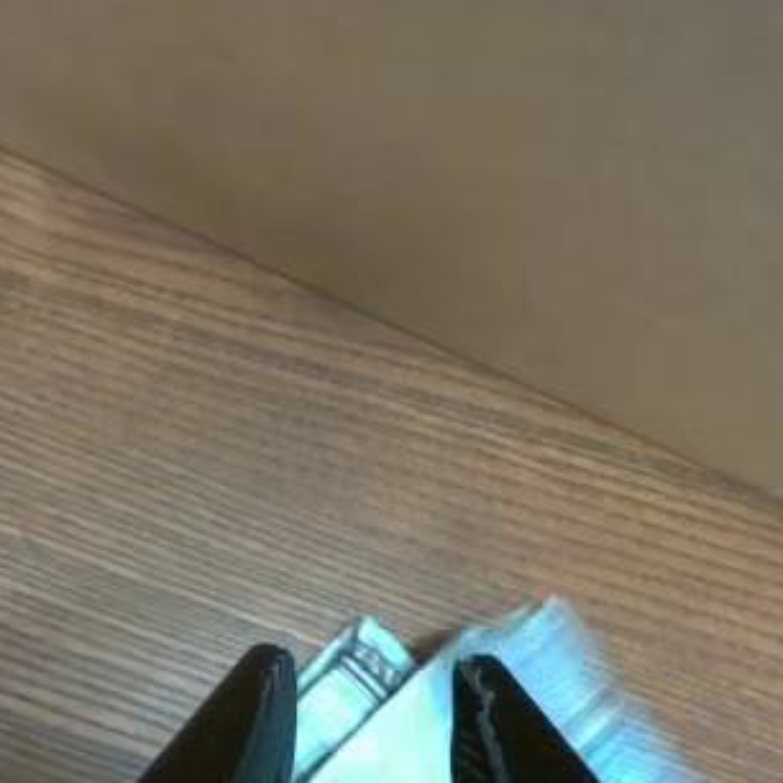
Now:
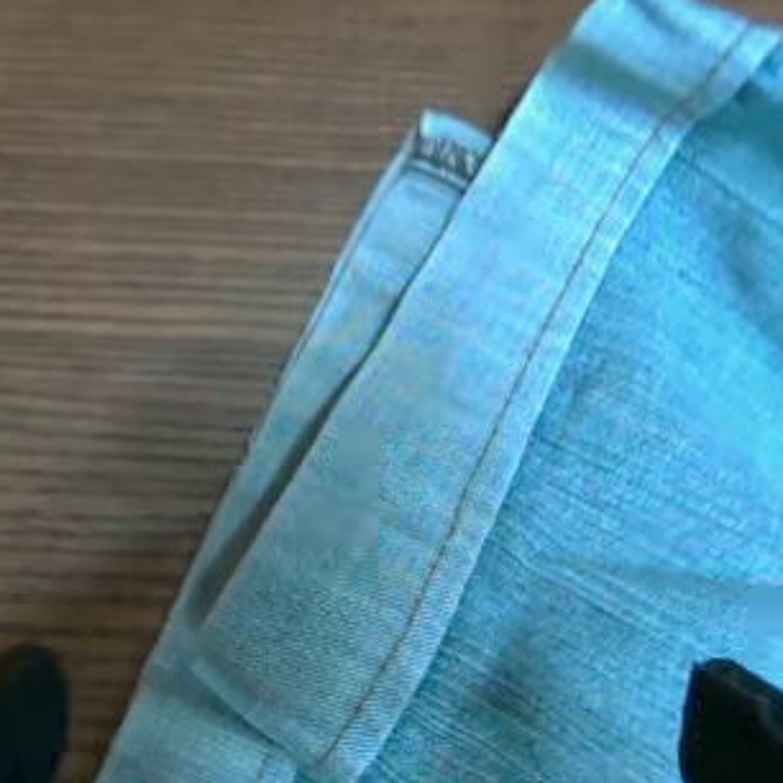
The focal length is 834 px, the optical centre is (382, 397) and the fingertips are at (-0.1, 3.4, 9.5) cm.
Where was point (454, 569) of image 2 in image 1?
out of view
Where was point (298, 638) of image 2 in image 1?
out of view
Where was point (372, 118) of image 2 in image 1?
[324, 601]
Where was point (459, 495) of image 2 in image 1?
out of view
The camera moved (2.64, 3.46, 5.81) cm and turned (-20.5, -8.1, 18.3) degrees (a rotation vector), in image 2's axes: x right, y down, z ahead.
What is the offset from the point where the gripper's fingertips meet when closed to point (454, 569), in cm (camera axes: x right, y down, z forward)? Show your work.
In image 1: out of view, so can't triangulate
Depth by eye: about 16.7 cm
Right of the camera = (x - centre x) * depth / focal length = (454 - 382) * 16.7 / 834 = 1.4 cm
Down from the camera = (y - centre y) * depth / focal length = (569 - 397) * 16.7 / 834 = 3.4 cm
From the fingertips = (right, down, depth) - fingertips = (1.4, 3.4, 16.7) - (-0.1, 3.4, 9.5) = (1.5, 0.0, 7.2) cm
Is that point where the fingertips would close? no
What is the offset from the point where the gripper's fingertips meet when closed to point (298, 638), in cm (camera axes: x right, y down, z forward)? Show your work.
In image 1: out of view, so can't triangulate
Depth by eye: about 16.2 cm
Right of the camera = (x - centre x) * depth / focal length = (298 - 382) * 16.2 / 834 = -1.6 cm
Down from the camera = (y - centre y) * depth / focal length = (638 - 397) * 16.2 / 834 = 4.7 cm
From the fingertips = (right, down, depth) - fingertips = (-1.6, 4.7, 16.2) - (-0.1, 3.4, 9.5) = (-1.5, 1.3, 6.7) cm
Is that point where the fingertips would close? no
